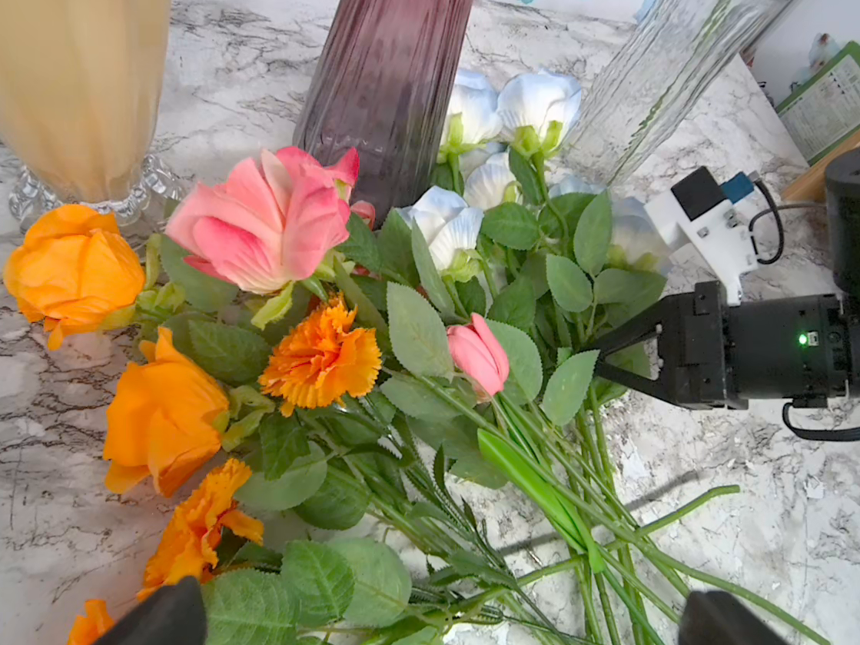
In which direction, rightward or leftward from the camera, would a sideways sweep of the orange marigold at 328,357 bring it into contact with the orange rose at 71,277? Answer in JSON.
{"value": "leftward"}
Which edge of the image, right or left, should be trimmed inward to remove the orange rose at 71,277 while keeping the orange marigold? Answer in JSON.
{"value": "left"}
